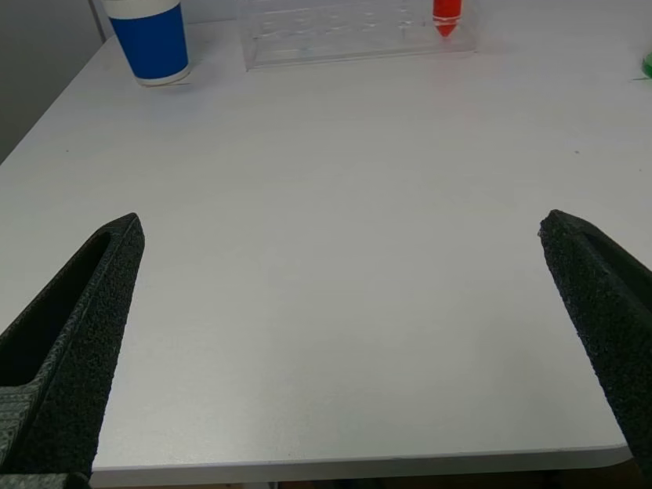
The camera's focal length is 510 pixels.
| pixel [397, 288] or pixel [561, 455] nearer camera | Pixel [561, 455] |
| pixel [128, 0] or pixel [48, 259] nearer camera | Pixel [48, 259] |
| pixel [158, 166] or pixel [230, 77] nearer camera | Pixel [158, 166] |
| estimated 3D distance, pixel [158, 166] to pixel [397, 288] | 225 millimeters |
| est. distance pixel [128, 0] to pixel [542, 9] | 448 millimeters |
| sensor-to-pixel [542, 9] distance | 579 millimeters |
